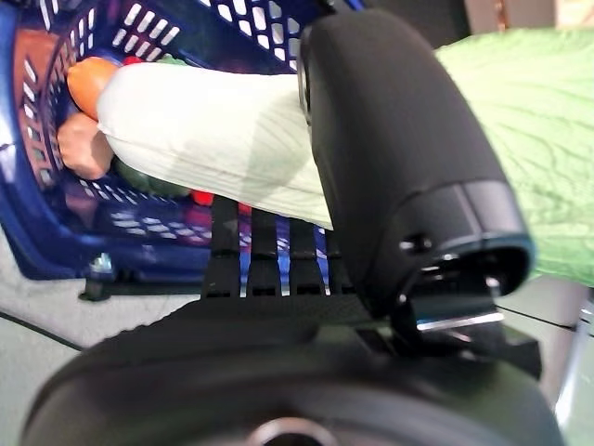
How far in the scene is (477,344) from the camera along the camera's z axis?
52 millimetres

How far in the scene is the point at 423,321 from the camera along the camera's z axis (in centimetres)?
5.3

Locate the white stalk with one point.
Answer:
[223, 129]

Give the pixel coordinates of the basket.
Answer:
(52, 245)

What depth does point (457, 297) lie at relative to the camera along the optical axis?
0.054 m

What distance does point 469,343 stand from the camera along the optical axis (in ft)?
0.171

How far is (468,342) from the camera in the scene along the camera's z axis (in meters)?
0.052
